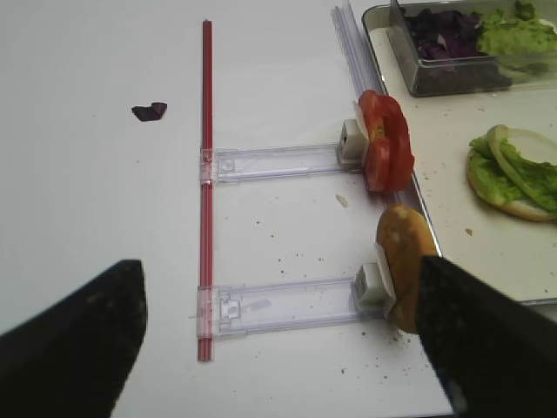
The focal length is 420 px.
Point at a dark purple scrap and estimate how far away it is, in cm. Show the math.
Position in the image: (153, 112)
Endpoints: (134, 114), (166, 109)
Size in the image = sqrt((166 - 134)**2 + (114 - 109)**2) = 32 px
Physical size ~ 3.3 cm
Depth = focal length * physical size / size in the image = 420 * 3.3 / 32 = 43.3 cm
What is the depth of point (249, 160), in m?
0.412
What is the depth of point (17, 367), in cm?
6.6
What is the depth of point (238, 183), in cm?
39.8
